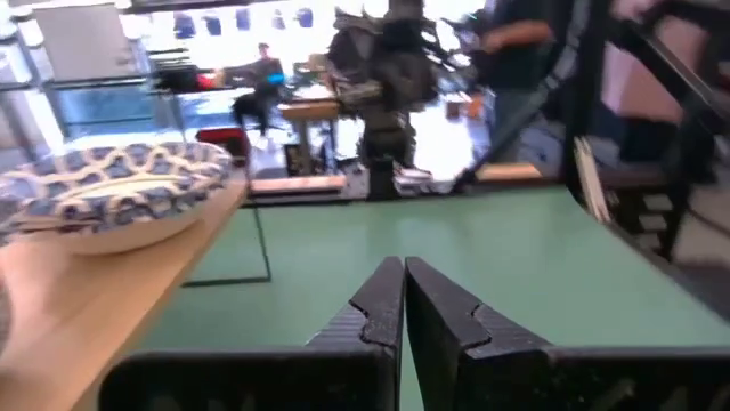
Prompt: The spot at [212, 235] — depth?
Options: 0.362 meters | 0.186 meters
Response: 0.362 meters

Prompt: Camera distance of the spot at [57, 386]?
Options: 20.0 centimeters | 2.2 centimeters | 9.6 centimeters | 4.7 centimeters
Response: 20.0 centimeters

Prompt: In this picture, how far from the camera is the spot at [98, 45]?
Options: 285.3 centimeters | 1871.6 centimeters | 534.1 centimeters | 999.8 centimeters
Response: 285.3 centimeters

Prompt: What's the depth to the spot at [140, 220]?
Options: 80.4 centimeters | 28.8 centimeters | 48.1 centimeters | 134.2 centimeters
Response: 28.8 centimeters

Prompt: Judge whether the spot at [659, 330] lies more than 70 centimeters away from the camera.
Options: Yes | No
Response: No

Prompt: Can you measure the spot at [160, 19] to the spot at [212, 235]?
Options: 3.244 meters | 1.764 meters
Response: 3.244 meters

